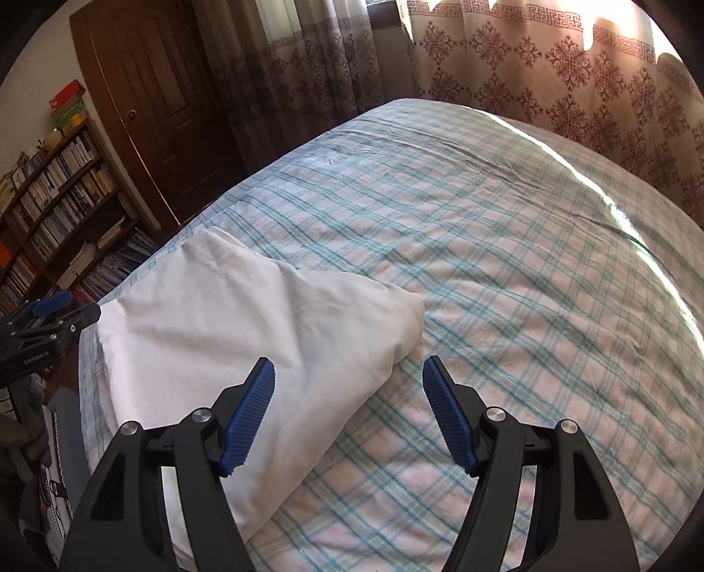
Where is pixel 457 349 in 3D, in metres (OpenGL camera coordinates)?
(0.077, -0.042, -0.180)

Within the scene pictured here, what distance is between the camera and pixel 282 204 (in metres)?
0.33

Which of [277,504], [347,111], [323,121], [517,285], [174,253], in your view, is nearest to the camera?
[277,504]

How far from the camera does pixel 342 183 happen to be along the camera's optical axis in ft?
1.11

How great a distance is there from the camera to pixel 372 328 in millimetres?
160

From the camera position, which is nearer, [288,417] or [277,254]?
[288,417]

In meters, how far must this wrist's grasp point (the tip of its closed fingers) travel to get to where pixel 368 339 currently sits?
0.03

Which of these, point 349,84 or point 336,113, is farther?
point 336,113

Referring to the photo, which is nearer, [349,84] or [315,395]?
[315,395]

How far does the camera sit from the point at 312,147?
46.9 centimetres

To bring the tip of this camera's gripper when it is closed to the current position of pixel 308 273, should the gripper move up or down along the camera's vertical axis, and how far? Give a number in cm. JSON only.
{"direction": "up", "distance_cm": 4.9}

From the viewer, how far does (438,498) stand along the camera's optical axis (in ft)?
0.40

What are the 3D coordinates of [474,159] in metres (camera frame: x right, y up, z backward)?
(0.176, 0.185, -0.320)

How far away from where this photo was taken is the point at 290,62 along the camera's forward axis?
903 mm

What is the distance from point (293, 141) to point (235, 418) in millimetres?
1610

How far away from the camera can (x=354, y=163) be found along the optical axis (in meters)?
0.37

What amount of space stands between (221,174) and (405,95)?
1454mm

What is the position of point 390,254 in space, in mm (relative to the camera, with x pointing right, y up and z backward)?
(37, 32, -241)

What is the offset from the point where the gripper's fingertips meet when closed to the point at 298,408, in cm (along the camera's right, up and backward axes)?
(-2.7, -2.6, -0.3)

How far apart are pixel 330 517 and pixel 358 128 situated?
53.6 centimetres

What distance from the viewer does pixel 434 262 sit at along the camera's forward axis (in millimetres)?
231

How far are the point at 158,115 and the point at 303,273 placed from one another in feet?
6.28

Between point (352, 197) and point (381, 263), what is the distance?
12.2 centimetres

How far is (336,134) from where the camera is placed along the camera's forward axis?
0.46 meters

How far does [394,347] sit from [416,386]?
4.0cm

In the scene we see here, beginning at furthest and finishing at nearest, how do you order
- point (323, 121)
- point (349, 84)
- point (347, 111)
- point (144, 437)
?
1. point (323, 121)
2. point (347, 111)
3. point (349, 84)
4. point (144, 437)

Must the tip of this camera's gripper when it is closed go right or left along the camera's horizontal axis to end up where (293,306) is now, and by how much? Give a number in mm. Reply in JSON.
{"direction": "left", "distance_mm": 40}
